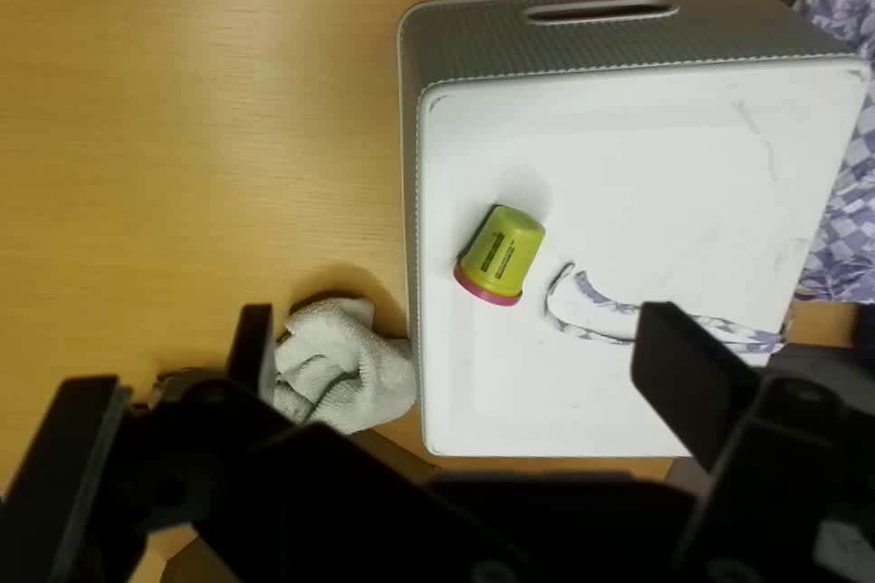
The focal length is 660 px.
How wide is the yellow container, so I know how far to open the claw in centimetres?
4.4 cm.

How far is the white bucket @ (630,158) located from the yellow container @ (501,253) in centimetres?
10.4 cm.

What's the biggest dimension of the yellow container in centimetres?
6.6 cm.

